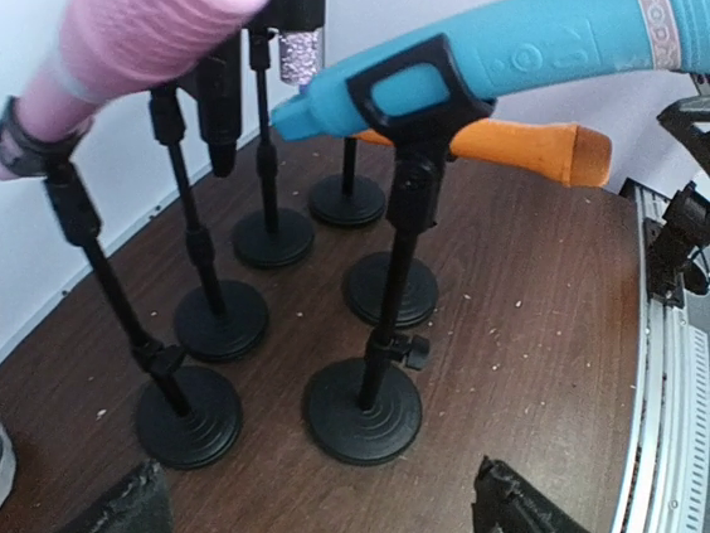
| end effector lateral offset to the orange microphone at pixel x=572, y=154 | 0.175 metres to the right |
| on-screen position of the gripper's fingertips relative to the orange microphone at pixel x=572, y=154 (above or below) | below |
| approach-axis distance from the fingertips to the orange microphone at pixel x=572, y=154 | 0.204 metres |
